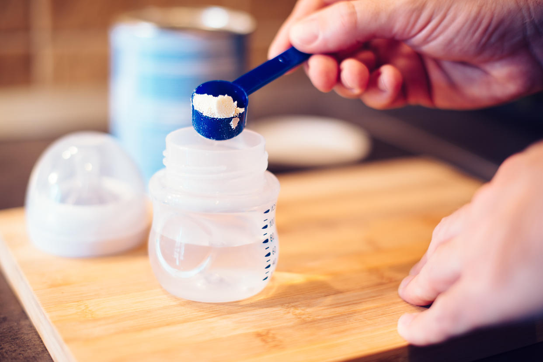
Operator: Length of the straight line joining the clear baby bottle located at (x=214, y=218) and the white bottle cap located at (x=85, y=198)?
Robot: 10.3 cm
Operator: Range to the spot at (x=367, y=203)?
Robot: 62.6 cm
Operator: What's the range from the camera to the white bottle cap?
Robot: 52.8 cm
Operator: From the camera, how far is the clear baby bottle located at (x=214, y=218)?
Robot: 47.0 cm
Operator: Quick one: depth of the blue measuring scoop?
Robot: 47.6 cm
Operator: Estimate the distance between the camera and the spot at (x=385, y=272).
Robot: 51.9 cm
Operator: Tell me if the spot at (x=397, y=15) is nearer to the camera than 100 cm. (Y/N)
Robot: Y
Operator: What's the depth of the spot at (x=255, y=280) in this frame?
Robot: 48.0 cm
